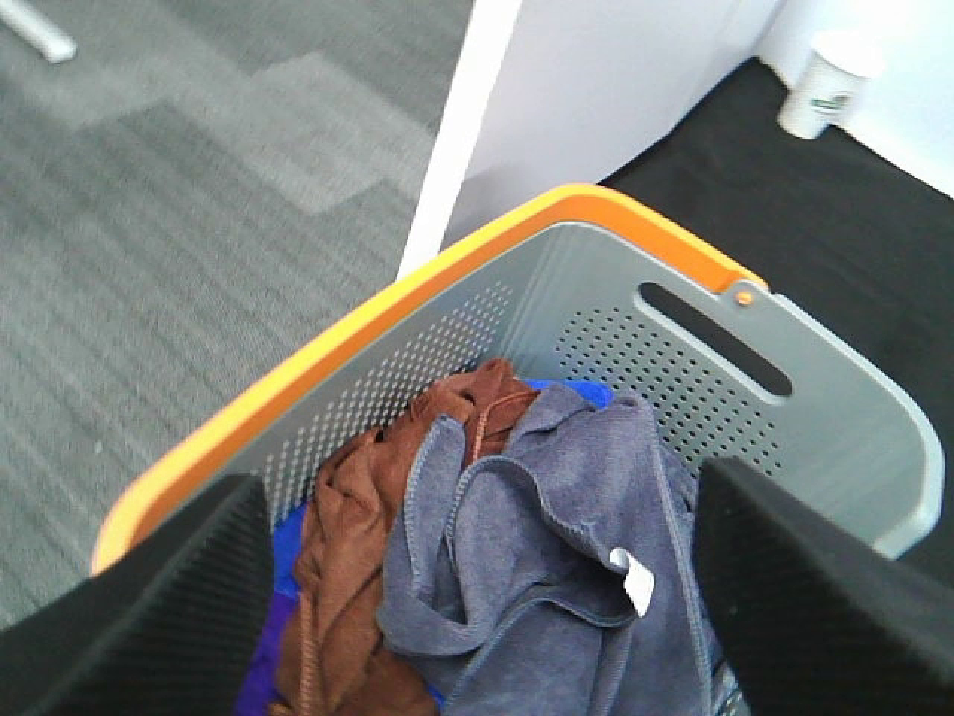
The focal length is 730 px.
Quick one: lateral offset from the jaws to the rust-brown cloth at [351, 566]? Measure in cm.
left 6.1
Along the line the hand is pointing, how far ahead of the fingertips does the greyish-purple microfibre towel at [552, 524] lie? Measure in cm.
21.5
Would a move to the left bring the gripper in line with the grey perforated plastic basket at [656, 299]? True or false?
False
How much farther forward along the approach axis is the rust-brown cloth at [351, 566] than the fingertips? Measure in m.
0.215
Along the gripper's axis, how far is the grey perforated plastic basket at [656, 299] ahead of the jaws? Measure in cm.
37.9
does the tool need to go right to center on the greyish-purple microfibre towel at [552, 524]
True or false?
True
